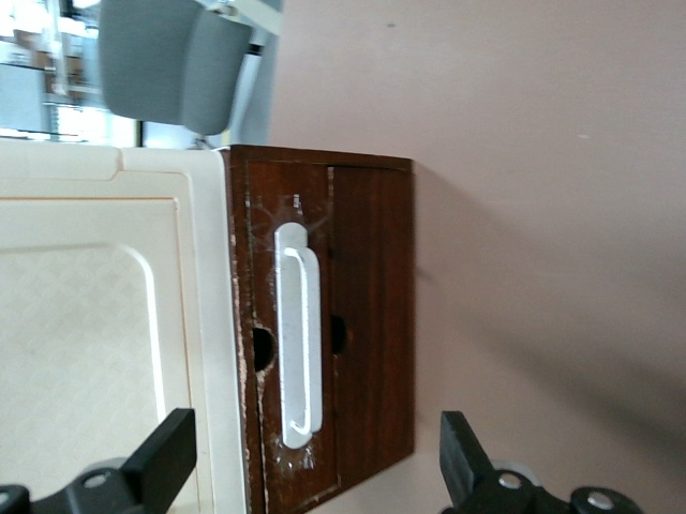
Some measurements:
* **the handle at (298, 316) left/right from fingers (mm; positive means right):** -28
* **forward reach from the fingertips to the handle at (298, 316) (mm):** 198
